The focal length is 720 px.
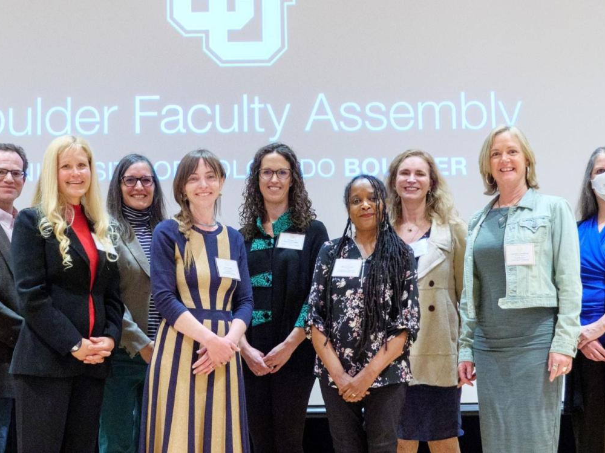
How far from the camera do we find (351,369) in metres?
2.66

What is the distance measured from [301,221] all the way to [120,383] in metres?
1.04

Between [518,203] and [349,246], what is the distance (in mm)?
673

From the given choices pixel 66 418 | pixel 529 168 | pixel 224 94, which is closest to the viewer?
pixel 66 418

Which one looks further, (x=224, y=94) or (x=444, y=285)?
(x=224, y=94)

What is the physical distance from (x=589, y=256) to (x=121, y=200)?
2039 millimetres

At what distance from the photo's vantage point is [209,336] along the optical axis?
254cm

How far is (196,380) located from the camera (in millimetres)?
2580

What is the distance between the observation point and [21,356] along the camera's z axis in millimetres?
2386

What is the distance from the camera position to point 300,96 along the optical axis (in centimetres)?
414

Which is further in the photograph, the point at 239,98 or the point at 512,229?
the point at 239,98

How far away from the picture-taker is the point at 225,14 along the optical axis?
417 centimetres

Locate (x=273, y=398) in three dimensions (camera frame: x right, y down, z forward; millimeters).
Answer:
(-121, 708, 2967)

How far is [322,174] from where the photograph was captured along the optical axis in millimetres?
4107

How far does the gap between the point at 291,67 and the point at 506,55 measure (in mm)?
1235

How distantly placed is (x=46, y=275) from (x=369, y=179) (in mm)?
1257

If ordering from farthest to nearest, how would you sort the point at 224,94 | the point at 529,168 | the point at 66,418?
the point at 224,94
the point at 529,168
the point at 66,418

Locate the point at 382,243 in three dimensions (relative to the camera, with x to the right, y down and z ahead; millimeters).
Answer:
(302, 66, 2781)

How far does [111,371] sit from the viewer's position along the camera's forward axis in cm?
258

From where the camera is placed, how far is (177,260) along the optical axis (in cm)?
267

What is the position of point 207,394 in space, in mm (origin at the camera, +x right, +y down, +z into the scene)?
(-342, 605, 2586)

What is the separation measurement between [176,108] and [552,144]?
7.02 ft
